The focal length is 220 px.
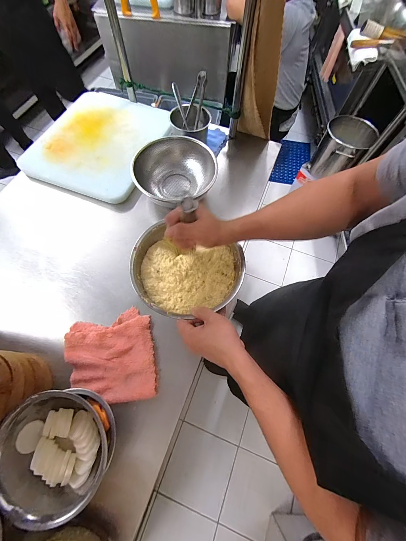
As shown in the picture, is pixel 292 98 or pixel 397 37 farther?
pixel 292 98

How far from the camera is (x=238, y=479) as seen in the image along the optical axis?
111.6 cm

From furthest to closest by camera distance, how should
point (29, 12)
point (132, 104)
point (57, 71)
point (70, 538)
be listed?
point (57, 71) → point (29, 12) → point (132, 104) → point (70, 538)

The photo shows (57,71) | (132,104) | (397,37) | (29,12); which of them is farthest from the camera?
(57,71)

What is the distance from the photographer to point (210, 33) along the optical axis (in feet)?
3.36

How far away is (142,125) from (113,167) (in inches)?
7.53

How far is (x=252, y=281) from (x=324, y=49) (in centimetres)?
224.2

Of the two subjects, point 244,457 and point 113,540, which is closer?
point 113,540

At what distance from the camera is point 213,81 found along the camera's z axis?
1216mm

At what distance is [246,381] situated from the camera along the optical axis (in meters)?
0.31

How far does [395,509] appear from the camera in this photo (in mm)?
156

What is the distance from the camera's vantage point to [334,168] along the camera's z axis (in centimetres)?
121.2

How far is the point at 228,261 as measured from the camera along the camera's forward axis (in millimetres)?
470

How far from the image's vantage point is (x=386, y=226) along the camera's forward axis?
0.22 meters

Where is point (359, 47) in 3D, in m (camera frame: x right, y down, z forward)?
(0.736, -1.052, 1.047)

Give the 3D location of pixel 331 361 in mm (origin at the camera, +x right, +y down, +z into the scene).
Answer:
(137, 97, 236)

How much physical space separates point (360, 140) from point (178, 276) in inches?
54.89

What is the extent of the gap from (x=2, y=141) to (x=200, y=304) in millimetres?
2115

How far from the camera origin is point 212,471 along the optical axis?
115.9 cm

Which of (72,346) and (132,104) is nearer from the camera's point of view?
(72,346)

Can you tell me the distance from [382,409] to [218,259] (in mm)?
334

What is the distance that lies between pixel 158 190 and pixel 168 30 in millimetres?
984

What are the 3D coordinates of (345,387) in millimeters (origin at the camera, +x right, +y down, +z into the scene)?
(137, 112, 213)
